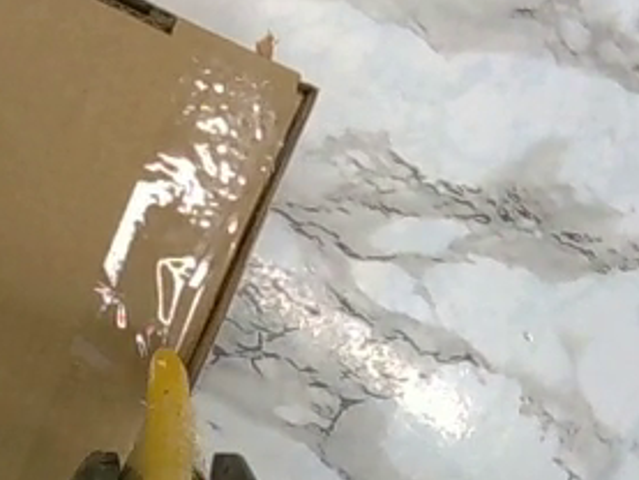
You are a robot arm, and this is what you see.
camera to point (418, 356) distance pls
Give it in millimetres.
The depth of point (418, 356) is 274 millimetres.
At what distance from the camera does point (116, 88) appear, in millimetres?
The depth of point (116, 88) is 193 millimetres.
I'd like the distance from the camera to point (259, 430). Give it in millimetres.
Along the camera's viewing axis, point (259, 430) is 263 millimetres out.
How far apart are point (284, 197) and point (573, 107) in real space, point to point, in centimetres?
Taking depth into account, point (284, 197) and point (573, 107) are 9.1 centimetres apart.
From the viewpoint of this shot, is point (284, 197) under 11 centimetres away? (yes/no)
No.
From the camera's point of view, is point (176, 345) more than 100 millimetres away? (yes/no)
Yes.
